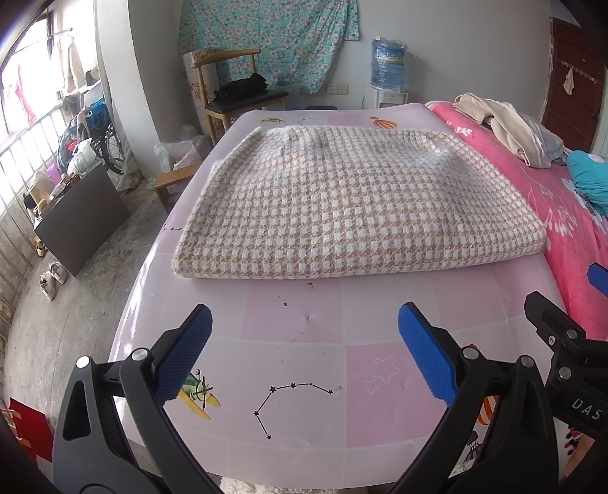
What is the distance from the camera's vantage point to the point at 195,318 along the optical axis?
9.4 cm

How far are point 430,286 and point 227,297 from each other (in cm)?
21.6

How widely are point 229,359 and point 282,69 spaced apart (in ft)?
6.02

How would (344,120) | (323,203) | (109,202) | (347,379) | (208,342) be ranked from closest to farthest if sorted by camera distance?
(347,379)
(208,342)
(323,203)
(344,120)
(109,202)

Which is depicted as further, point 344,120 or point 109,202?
point 109,202

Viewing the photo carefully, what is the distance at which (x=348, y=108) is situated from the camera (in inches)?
64.60

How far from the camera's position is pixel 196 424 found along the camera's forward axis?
145 mm

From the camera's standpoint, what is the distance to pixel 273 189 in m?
0.27

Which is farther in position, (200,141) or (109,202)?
(200,141)

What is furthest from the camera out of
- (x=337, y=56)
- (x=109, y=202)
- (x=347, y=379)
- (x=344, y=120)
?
(x=337, y=56)

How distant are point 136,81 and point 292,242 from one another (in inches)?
60.79

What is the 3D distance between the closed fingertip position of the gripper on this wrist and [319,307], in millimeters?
94

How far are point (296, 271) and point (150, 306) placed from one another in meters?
0.18

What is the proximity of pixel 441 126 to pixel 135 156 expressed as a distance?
1.77 metres

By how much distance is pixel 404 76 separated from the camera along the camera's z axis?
1.27 metres

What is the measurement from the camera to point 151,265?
0.26 metres

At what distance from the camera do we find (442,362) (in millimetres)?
66

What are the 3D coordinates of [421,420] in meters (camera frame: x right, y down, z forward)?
(0.100, 0.153, 0.138)

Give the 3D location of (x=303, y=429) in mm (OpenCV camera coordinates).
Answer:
(-2, 153, 145)

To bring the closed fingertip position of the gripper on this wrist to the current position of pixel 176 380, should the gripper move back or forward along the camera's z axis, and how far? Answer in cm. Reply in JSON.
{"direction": "back", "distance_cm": 6.2}

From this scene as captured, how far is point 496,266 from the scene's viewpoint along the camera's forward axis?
0.23 meters

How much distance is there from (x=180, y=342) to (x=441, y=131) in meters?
0.61

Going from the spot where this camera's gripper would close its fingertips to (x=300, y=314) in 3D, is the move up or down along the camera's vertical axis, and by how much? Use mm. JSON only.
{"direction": "down", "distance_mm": 34}

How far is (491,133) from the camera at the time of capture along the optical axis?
0.43m

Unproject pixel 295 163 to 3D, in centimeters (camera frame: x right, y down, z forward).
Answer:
(-1.3, -10.2, 29.1)

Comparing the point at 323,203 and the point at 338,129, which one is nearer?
the point at 323,203

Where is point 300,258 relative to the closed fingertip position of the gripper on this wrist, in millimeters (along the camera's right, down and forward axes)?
(-5, -19, 89)
